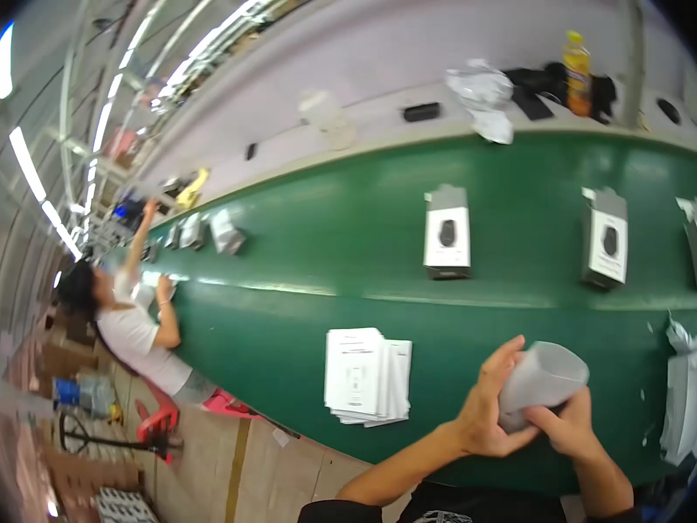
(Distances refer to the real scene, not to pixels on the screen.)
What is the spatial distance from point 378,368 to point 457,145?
507 mm

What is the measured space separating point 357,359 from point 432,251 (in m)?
0.211

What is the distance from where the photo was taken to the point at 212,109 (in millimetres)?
976

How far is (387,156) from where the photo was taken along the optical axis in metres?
0.667

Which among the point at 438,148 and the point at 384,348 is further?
the point at 438,148

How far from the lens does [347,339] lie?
430 millimetres

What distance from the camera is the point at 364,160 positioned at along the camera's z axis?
2.346ft

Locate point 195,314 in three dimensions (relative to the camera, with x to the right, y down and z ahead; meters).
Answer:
(-0.548, 0.184, 0.833)

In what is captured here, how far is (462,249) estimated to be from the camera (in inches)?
15.98

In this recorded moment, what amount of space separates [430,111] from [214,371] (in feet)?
3.387

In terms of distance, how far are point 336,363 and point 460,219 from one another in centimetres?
32.1

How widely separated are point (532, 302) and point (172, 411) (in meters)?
2.899

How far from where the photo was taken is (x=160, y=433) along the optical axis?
154.8 cm

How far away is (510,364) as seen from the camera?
0.638 feet

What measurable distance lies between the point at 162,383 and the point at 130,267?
31.15 inches

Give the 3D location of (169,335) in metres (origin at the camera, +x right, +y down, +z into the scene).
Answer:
(-0.644, 0.260, 0.779)

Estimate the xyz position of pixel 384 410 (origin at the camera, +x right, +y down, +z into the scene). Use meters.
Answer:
(0.056, 0.226, 0.359)

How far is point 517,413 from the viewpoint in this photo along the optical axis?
0.211 m

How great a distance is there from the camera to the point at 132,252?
1.189 metres
